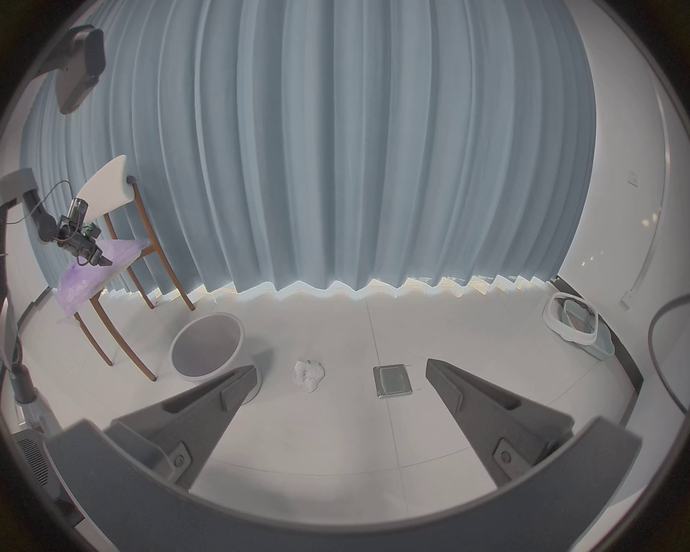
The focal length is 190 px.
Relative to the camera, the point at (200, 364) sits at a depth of 0.47 m.
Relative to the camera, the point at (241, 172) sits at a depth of 0.65 m.
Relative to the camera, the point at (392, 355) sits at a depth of 0.65 m.
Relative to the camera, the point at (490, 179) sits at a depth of 0.61 m.
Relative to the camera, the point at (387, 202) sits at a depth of 0.73 m.
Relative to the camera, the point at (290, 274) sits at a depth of 0.92 m.
